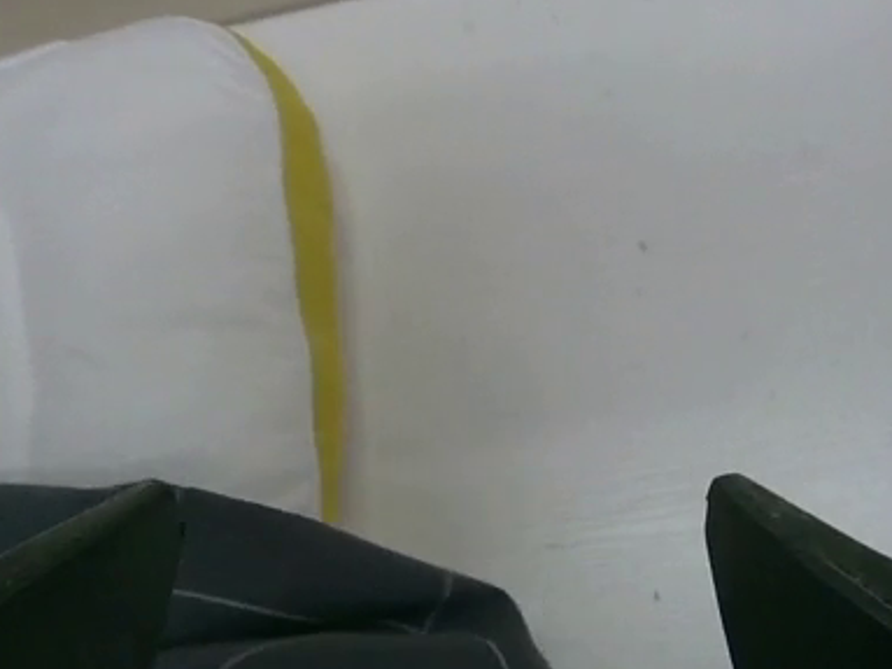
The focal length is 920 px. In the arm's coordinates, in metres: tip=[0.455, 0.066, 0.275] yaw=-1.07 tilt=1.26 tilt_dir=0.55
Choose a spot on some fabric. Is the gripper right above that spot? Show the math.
Fabric: at (320, 653)
Where the gripper would land: (572, 646)
Offset right in the picture ≈ -0.073 m
Offset up in the picture ≈ -0.009 m
Picture right, in the arm's axes = (cos(yaw), sin(yaw)) = (cos(-1.07), sin(-1.07)) = (0.480, -0.877)
Picture up, in the arm's axes = (-sin(yaw), cos(yaw)) = (0.877, 0.480)
Move = offset right · picture right + offset up · picture up = -0.073 · (0.480, -0.877) + (-0.009) · (0.877, 0.480) = (-0.043, 0.060) m
Target = tip + move = (0.455, 0.066) + (-0.043, 0.060) = (0.412, 0.126) m
Length of the move = √((-0.043)² + 0.060²) = 0.074 m
Lined up (within 0.02 m)? 0.074 ≥ 0.02, so no
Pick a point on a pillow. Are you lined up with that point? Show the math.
Pillow: at (45, 266)
Where the gripper would land: (572, 646)
Offset right in the picture ≈ -0.193 m
Offset up in the picture ≈ 0.141 m
Picture right, in the arm's axes = (cos(yaw), sin(yaw)) = (cos(-1.07), sin(-1.07)) = (0.480, -0.877)
Picture up, in the arm's axes = (-sin(yaw), cos(yaw)) = (0.877, 0.480)
Move = offset right · picture right + offset up · picture up = -0.193 · (0.480, -0.877) + 0.141 · (0.877, 0.480) = (0.031, 0.237) m
Target = tip + move = (0.455, 0.066) + (0.031, 0.237) = (0.486, 0.303) m
Length of the move = √(0.031² + 0.237²) = 0.239 m
Lined up (within 0.02 m)? 0.239 ≥ 0.02, so no
